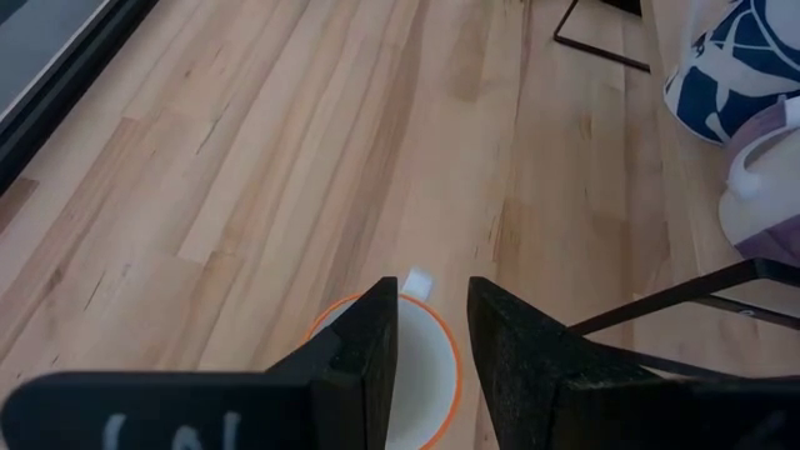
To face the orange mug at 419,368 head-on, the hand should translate 0.2 cm to the left and 8.9 cm down.
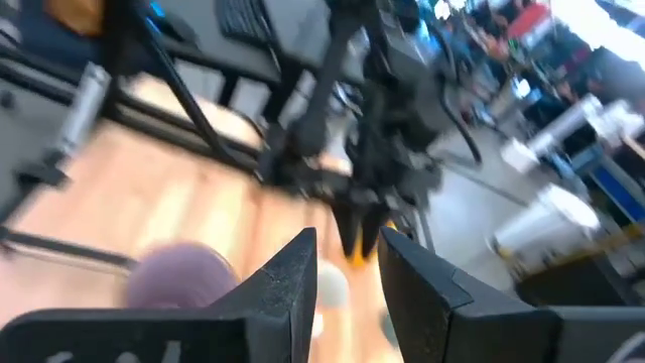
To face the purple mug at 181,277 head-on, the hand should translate 12.1 cm to the left and 10.7 cm down.
